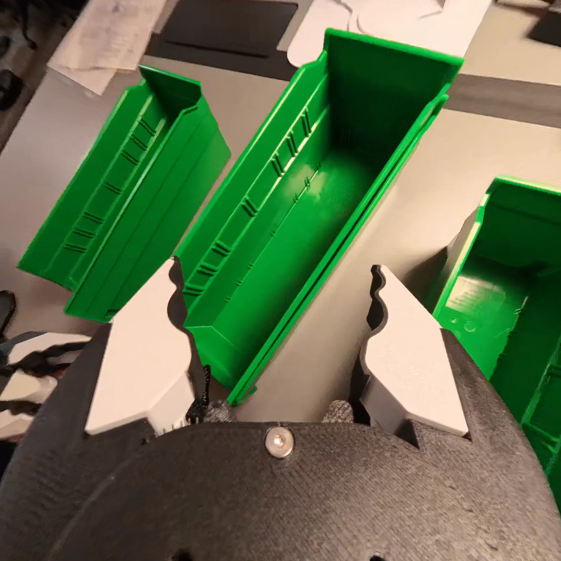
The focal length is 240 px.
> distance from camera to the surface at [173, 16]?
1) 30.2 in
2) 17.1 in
2)
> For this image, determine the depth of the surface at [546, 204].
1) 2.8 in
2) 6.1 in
2)
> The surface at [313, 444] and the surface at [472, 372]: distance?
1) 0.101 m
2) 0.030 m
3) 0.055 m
3)
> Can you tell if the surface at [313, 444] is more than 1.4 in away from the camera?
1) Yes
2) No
1)
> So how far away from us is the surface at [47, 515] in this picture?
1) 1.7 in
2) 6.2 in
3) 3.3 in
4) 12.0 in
1)
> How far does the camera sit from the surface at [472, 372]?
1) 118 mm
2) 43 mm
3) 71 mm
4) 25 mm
3)
